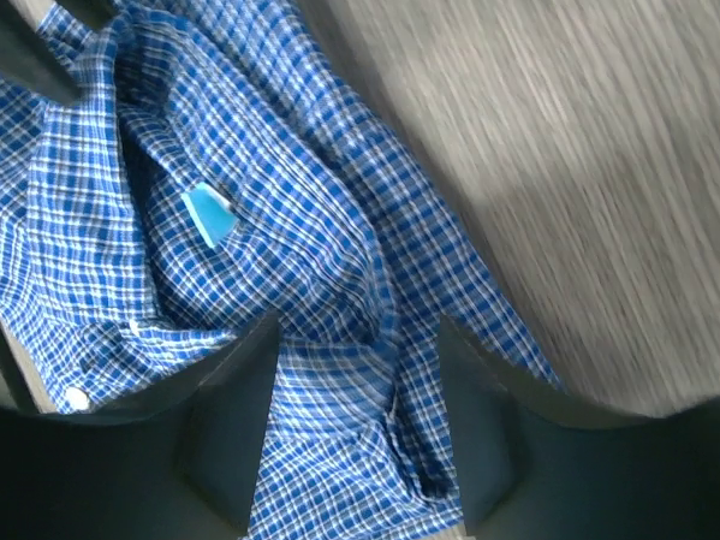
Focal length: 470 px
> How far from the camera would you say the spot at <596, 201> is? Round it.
15 cm
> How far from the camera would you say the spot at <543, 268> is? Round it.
16 cm
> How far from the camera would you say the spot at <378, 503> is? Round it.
18 cm
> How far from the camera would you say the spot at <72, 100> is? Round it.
17 cm
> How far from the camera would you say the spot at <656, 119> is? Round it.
14 cm
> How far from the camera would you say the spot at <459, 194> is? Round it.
17 cm
